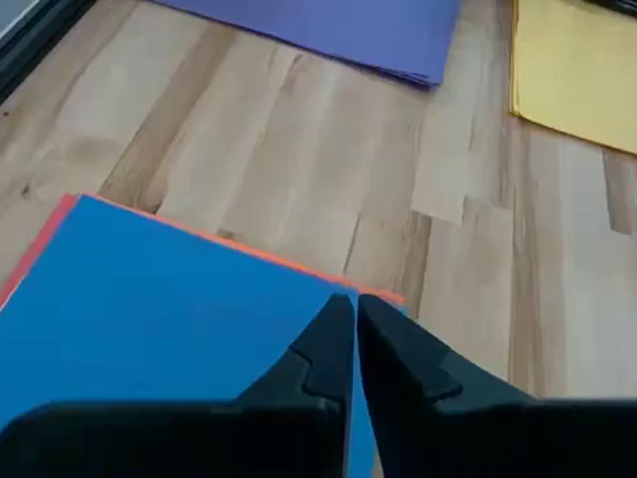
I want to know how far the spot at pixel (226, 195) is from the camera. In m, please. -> 0.316 m
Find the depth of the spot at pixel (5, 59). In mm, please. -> 322 mm
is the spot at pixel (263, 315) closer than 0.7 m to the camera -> yes
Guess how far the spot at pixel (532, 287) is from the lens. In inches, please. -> 12.8 in
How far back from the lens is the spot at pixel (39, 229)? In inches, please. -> 10.9 in
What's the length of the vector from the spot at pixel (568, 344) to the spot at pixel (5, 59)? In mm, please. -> 467 mm
